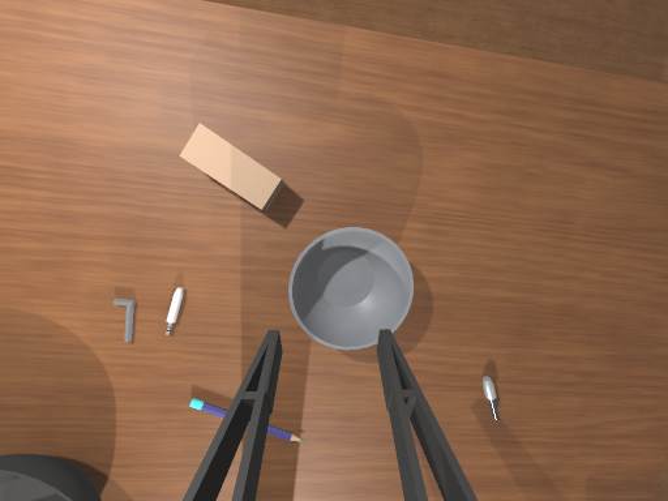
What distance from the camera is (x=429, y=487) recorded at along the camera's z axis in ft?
1.011

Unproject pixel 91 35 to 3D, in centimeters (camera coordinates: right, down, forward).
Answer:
(-19.9, -17.7, 21.7)

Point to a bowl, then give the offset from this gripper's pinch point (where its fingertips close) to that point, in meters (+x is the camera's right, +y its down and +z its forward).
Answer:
[350,287], offset (0.018, -0.004, 0.142)

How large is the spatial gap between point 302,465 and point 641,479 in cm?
43.3

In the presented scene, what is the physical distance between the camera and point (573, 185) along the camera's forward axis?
0.273 meters

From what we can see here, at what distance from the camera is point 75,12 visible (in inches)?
8.40

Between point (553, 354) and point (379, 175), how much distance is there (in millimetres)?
284

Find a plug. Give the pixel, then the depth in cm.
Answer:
[174,308], 24.5 cm

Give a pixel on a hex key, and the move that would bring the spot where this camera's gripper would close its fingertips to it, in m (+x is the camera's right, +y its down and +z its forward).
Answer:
(128, 316), offset (-0.189, 0.020, 0.125)

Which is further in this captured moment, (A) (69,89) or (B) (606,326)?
(B) (606,326)

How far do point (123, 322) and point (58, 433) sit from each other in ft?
0.436

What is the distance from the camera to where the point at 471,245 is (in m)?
0.272

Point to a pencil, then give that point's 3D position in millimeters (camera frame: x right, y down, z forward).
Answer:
[222, 411], at (-113, 163, 266)

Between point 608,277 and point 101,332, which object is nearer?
point 101,332

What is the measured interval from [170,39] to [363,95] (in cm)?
17.0

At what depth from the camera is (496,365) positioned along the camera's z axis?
0.294 meters

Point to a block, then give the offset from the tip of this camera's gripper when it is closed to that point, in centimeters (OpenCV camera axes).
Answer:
[231, 167], offset (-8.1, -10.8, 9.2)

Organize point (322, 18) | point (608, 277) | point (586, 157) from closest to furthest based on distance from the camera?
point (586, 157) < point (608, 277) < point (322, 18)

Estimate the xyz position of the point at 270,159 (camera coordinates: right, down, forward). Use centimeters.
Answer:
(-5.8, -8.4, 24.3)

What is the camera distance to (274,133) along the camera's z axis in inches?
9.44

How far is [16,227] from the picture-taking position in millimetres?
231

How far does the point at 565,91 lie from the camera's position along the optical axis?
10.19 inches
